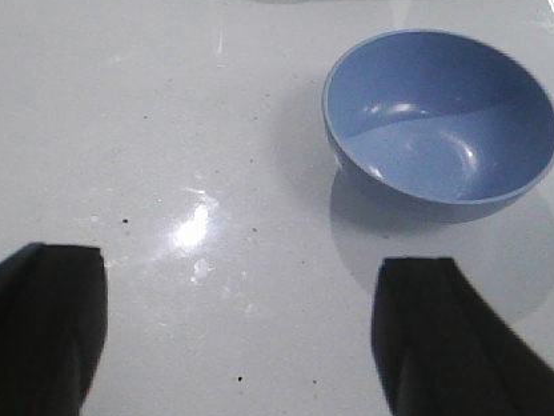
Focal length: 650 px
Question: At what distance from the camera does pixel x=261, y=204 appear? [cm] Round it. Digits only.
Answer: 40

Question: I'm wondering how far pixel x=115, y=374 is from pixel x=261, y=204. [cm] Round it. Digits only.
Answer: 13

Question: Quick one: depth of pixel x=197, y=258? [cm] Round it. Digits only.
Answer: 38

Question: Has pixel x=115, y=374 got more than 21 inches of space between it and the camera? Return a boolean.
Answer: false

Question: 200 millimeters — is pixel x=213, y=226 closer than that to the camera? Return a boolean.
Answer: false

